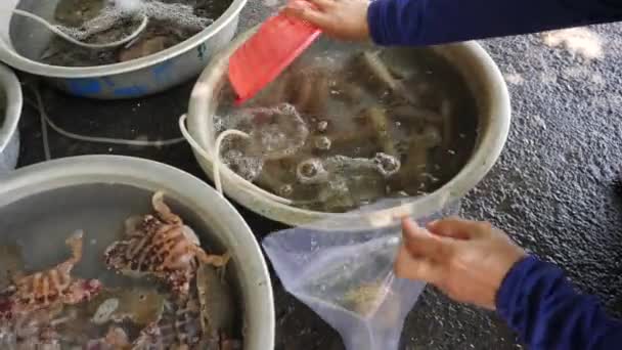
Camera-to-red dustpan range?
About 1.59 m
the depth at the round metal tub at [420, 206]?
About 1.46 m
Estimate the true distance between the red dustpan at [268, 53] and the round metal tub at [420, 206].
About 0.35 m
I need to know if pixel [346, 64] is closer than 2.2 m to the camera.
Yes
